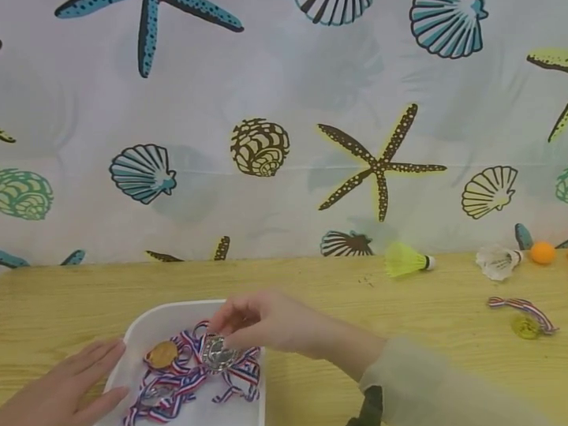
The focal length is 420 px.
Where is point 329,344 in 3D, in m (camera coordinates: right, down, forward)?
(0.041, 0.128, 0.372)

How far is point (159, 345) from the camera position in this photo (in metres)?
0.564

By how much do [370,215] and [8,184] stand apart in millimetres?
525

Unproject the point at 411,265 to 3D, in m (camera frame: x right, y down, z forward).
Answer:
(0.205, 0.094, 0.655)

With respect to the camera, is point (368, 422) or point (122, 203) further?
point (122, 203)

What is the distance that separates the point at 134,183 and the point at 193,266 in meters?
0.177

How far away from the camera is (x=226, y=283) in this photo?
68.0cm

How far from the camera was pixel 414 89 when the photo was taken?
53.9 centimetres

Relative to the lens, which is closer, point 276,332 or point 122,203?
point 276,332

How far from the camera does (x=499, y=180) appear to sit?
0.625 meters

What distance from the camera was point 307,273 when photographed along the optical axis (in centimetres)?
68.8

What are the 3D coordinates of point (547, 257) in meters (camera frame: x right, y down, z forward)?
(0.446, 0.085, 0.665)

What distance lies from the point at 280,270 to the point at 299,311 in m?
0.323

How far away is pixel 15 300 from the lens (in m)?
0.684

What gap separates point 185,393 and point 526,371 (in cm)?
42.0

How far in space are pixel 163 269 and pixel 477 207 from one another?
0.525 meters

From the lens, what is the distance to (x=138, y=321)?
532 millimetres

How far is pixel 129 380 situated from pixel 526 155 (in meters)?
0.629

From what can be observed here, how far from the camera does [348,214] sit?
2.189ft

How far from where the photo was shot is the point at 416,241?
0.689m
